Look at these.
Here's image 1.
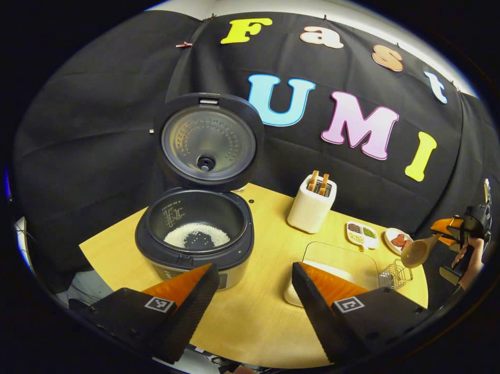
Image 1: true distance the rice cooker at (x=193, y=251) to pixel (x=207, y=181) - 21.6 centimetres
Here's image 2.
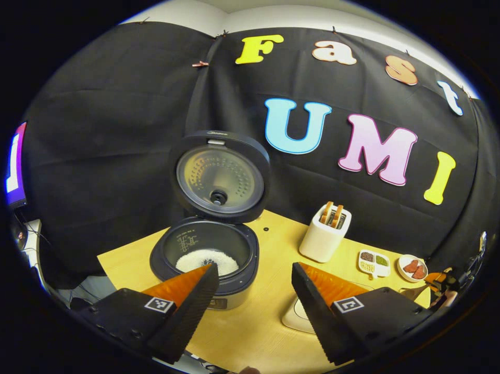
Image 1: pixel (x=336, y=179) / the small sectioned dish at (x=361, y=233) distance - 30.5 centimetres
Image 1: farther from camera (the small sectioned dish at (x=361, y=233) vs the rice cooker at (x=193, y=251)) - the small sectioned dish
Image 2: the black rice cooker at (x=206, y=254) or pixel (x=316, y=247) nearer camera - the black rice cooker at (x=206, y=254)
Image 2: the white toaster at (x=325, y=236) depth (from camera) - 47.0 centimetres
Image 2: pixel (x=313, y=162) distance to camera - 72.4 centimetres
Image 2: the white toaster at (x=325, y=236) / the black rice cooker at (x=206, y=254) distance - 36.7 centimetres
